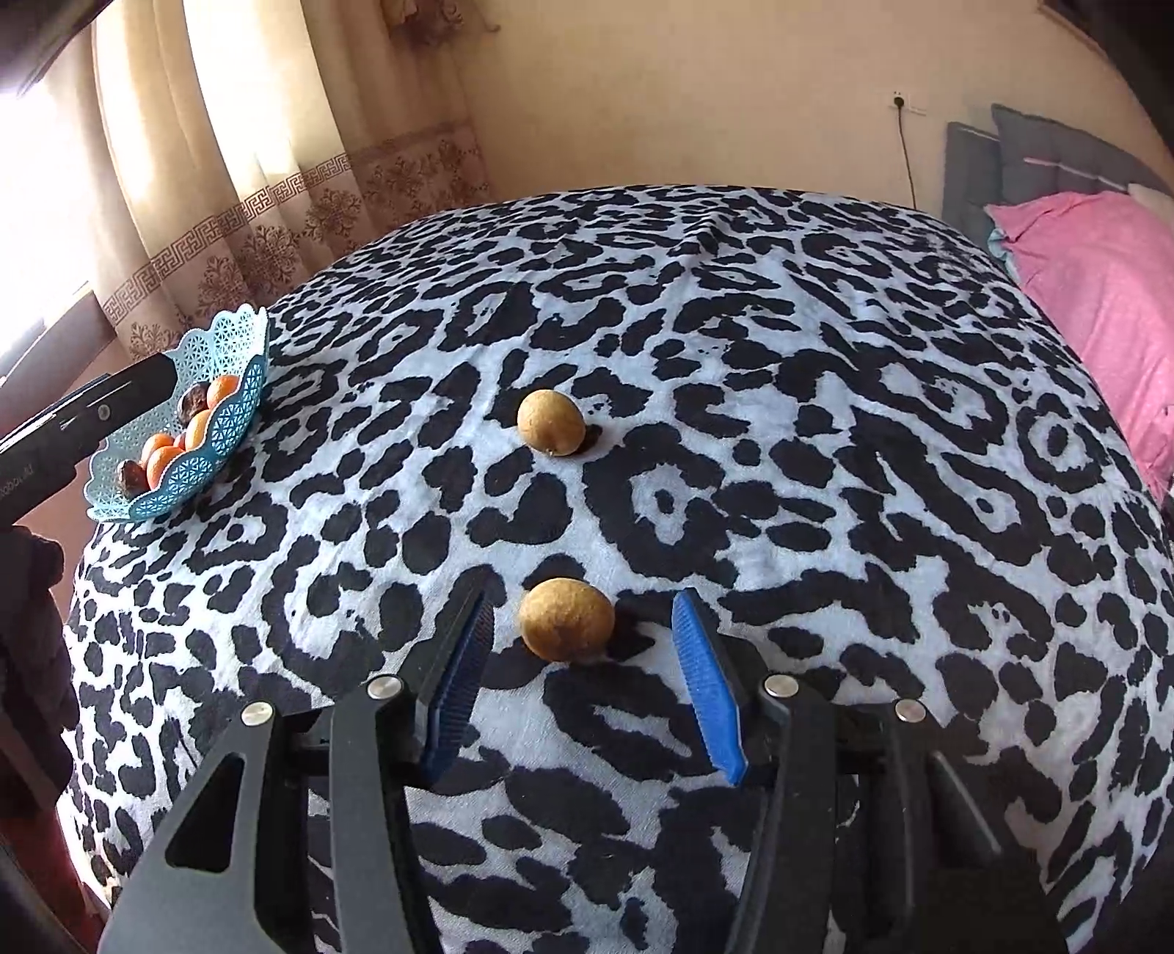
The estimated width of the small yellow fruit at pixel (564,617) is 2.8 centimeters.
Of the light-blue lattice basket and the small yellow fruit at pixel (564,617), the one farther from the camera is the light-blue lattice basket.
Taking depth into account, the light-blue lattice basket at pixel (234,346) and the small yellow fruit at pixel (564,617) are 38.8 centimeters apart.
